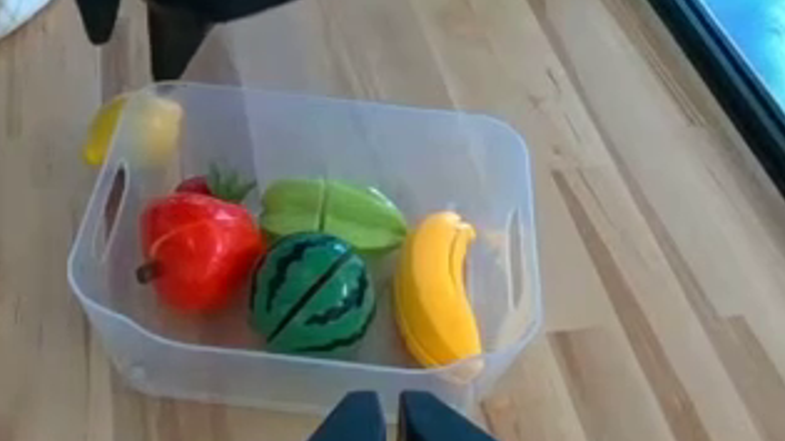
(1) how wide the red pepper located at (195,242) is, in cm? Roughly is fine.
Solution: 6 cm
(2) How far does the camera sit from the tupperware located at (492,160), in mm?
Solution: 425 mm
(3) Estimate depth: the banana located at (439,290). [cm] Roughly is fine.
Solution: 39 cm
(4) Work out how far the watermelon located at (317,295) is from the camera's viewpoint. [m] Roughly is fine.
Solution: 0.38 m
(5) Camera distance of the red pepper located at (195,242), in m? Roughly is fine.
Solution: 0.38 m
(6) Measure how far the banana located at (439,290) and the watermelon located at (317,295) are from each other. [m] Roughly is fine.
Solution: 0.06 m
